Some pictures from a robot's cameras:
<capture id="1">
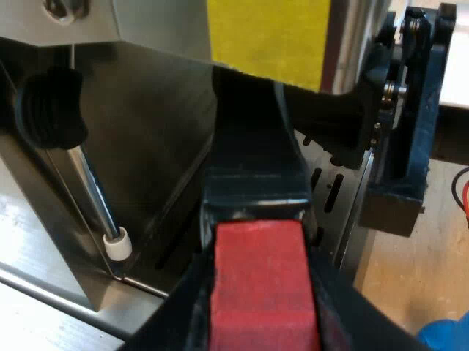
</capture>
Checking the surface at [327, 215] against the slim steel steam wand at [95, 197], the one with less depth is the slim steel steam wand at [95, 197].
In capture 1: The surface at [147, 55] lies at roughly 219 mm from the camera.
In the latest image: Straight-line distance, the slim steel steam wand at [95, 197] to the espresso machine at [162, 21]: 122 mm.
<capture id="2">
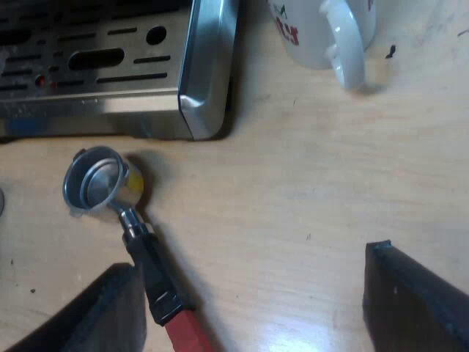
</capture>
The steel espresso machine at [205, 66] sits 353 mm from the camera.
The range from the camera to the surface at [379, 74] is 362 mm.
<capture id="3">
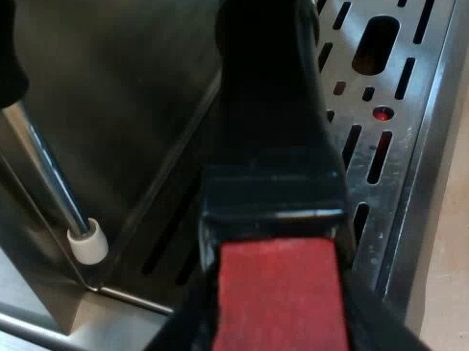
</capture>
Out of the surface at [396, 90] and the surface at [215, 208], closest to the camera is the surface at [215, 208].
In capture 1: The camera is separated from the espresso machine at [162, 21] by 100 mm.
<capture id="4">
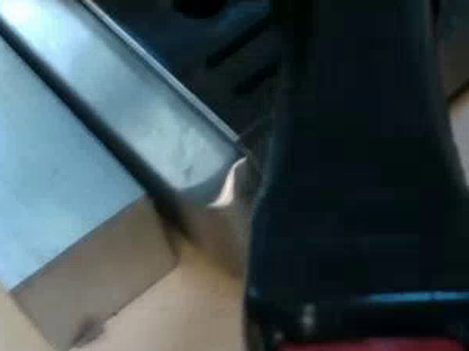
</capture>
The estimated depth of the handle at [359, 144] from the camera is 114 mm.
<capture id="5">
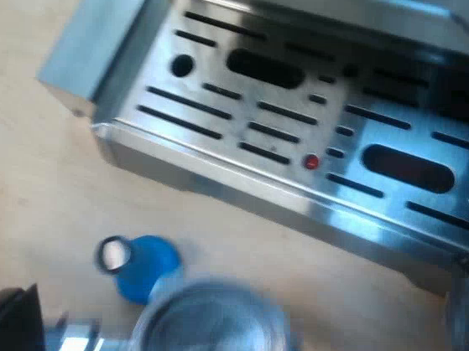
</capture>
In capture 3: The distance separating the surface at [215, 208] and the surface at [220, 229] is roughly 4 mm.
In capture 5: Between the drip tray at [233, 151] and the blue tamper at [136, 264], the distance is 95 mm.
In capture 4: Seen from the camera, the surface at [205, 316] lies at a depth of 331 mm.
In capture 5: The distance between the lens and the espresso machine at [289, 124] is 333 mm.
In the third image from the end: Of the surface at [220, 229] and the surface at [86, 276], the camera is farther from the surface at [86, 276].
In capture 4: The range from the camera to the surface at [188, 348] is 325 mm.
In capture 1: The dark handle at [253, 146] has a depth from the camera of 113 mm.
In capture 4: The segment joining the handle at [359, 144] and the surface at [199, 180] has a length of 186 mm.
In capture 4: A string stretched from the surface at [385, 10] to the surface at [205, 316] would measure 214 mm.
